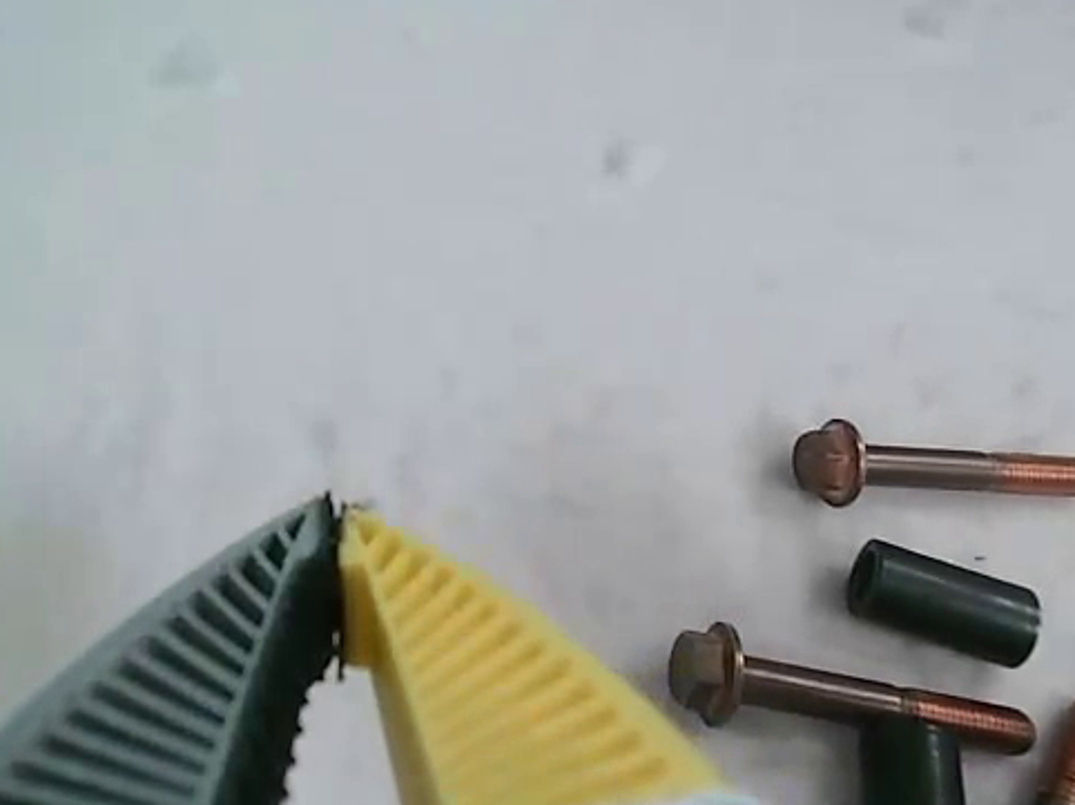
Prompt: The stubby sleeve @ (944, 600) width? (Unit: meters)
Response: I'd estimate 0.018 meters.

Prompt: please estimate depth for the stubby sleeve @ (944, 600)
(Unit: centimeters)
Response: It's roughly 22.0 centimeters from the lens.

